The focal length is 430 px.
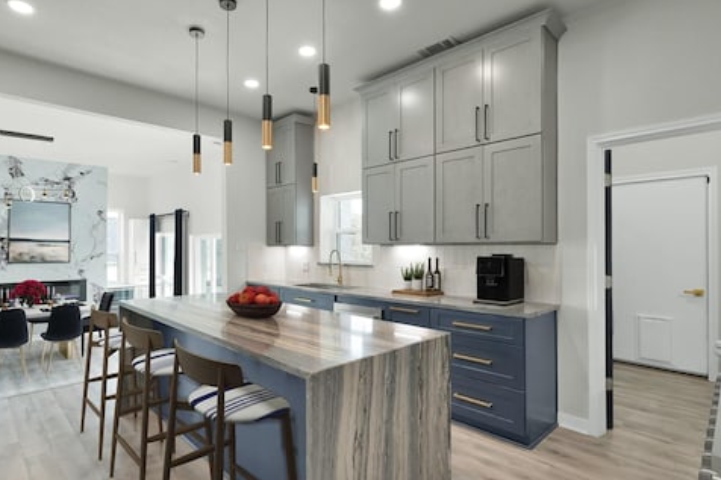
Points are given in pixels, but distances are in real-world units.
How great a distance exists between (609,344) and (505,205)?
1.30 meters

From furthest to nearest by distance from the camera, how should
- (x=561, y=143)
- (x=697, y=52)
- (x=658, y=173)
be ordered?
(x=658, y=173) → (x=561, y=143) → (x=697, y=52)

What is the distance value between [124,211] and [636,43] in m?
8.73

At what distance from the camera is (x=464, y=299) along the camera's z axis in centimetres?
393

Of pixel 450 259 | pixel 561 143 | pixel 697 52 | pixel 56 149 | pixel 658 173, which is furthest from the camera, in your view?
pixel 56 149

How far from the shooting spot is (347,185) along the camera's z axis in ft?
17.0

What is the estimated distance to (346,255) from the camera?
5.34 meters

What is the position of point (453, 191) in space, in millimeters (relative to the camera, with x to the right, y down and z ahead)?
(772, -412, 3825)

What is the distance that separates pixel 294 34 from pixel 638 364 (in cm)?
511

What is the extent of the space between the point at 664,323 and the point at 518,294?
260cm

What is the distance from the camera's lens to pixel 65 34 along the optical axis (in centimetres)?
319

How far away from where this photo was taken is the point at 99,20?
304 cm

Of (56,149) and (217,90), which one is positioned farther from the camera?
(56,149)

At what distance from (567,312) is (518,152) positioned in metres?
1.27

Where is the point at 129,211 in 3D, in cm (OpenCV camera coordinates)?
(-491, -61, 866)

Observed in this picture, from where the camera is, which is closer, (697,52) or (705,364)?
(697,52)

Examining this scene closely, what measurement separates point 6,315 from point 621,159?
23.7ft

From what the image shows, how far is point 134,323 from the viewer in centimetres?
325

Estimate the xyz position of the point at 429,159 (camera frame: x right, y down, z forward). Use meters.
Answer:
(0.59, -0.72, 3.99)

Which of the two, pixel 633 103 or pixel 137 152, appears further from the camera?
pixel 137 152

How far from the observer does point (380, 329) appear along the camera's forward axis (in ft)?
7.56

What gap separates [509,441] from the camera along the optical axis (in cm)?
315

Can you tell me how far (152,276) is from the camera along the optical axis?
8.15 m
